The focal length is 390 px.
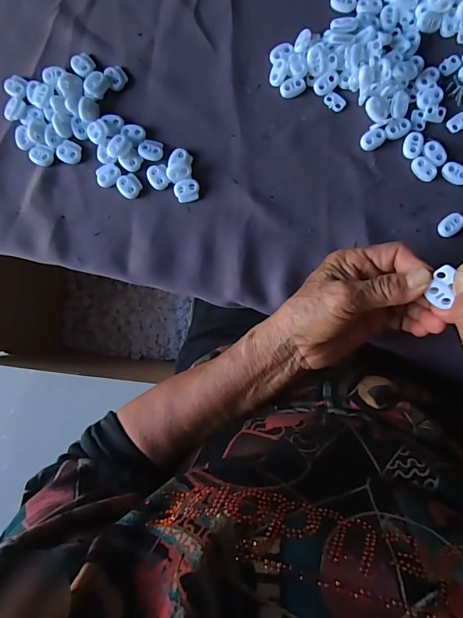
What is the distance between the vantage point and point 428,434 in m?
0.284

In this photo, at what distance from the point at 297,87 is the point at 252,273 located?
0.550 ft

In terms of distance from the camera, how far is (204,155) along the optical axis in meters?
0.342

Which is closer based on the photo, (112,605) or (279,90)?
(112,605)

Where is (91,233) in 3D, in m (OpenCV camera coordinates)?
(-0.125, -0.068, 0.343)

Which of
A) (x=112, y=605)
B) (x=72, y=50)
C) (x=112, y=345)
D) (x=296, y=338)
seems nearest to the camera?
(x=112, y=605)

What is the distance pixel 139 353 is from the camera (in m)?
0.836

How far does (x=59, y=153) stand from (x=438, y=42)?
346mm

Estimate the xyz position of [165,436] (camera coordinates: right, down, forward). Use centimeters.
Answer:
(-5.1, 9.8, 29.5)

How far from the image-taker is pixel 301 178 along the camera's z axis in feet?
1.104

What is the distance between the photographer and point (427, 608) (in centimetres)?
17.7

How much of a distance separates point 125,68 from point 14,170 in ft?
0.449

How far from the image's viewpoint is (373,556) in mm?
191

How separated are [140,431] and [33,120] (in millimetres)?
287

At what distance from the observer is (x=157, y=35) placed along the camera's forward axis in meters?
0.352

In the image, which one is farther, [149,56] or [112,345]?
[112,345]

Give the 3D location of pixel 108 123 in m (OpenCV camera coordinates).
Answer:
(-0.109, -0.164, 0.341)

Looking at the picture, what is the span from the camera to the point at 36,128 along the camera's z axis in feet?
1.128

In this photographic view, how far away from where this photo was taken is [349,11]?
0.338m

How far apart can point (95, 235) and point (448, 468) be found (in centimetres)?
33.2

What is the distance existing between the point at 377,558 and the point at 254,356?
0.454 ft

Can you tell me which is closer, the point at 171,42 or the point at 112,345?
the point at 171,42

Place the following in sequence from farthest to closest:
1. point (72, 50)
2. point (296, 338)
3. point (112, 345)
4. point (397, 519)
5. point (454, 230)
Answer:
1. point (112, 345)
2. point (72, 50)
3. point (454, 230)
4. point (296, 338)
5. point (397, 519)
